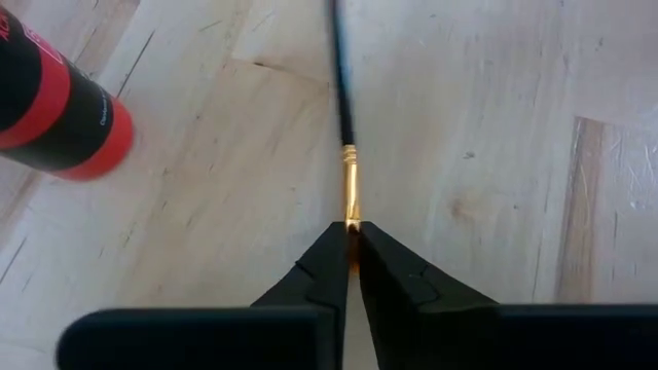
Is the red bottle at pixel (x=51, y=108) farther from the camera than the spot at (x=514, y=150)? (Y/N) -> N
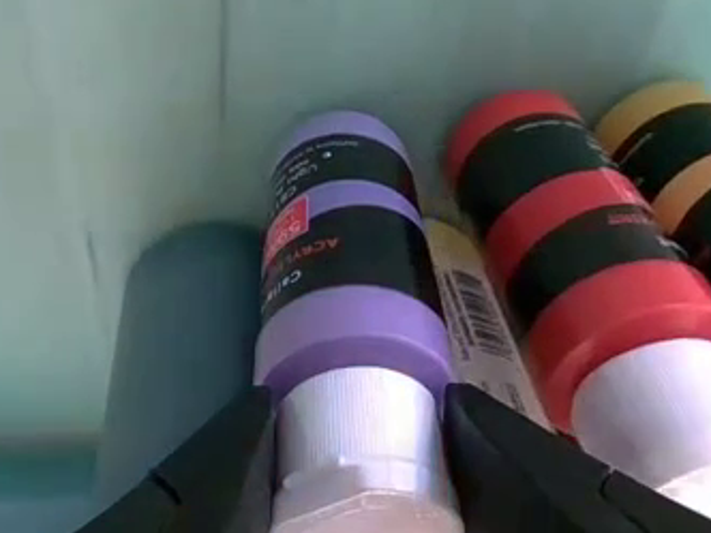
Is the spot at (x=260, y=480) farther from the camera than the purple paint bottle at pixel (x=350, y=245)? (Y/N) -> N
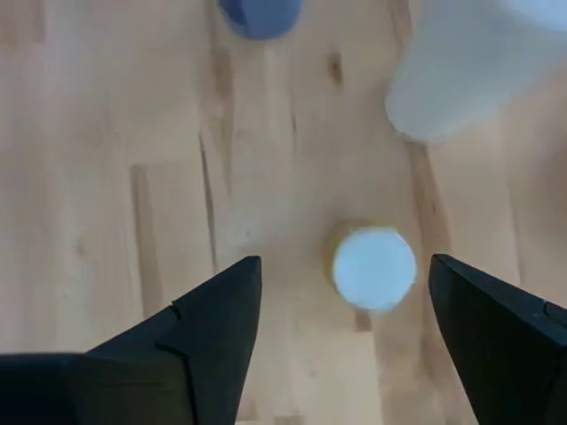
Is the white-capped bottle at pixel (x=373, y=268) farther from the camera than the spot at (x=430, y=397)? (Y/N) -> N
